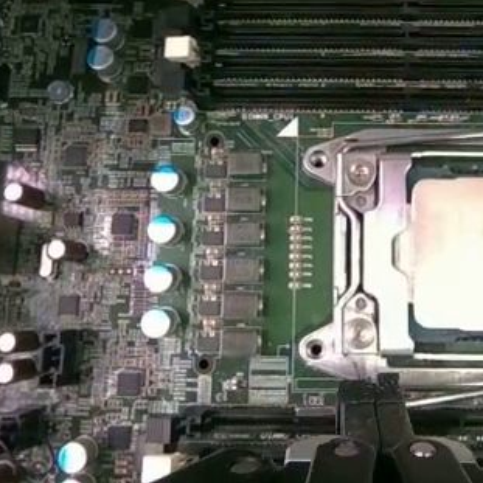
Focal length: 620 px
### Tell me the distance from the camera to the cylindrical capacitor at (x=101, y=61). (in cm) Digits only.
18.7

